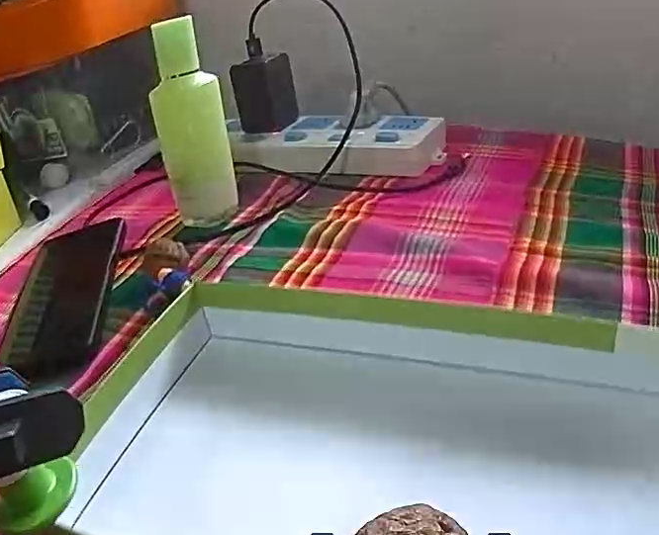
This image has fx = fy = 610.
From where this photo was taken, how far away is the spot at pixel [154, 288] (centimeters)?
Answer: 37.9 cm, roughly.
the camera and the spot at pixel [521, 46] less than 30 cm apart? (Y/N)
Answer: N
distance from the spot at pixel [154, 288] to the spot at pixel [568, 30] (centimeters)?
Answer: It comes to 44.2 cm.
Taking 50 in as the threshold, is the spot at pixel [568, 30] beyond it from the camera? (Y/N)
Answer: N
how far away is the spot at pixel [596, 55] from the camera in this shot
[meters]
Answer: 0.530 m or so.
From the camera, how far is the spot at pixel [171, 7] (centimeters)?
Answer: Its depth is about 64.0 cm.
